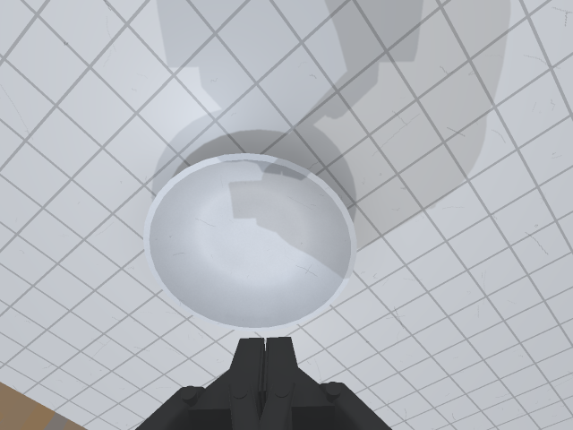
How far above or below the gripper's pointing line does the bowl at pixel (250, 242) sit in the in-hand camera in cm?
Nudge it 0.3 centimetres up.
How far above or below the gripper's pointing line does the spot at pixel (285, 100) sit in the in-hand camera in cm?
Nudge it 7.9 centimetres up.
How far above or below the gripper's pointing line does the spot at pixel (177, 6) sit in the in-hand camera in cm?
Nudge it 11.7 centimetres up.
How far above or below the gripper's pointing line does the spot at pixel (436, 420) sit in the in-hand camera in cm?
Nudge it 16.8 centimetres down.
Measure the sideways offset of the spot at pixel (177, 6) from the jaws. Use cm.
About 3.8 centimetres to the left.
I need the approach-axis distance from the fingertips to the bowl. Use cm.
7.8 centimetres from the fingertips.
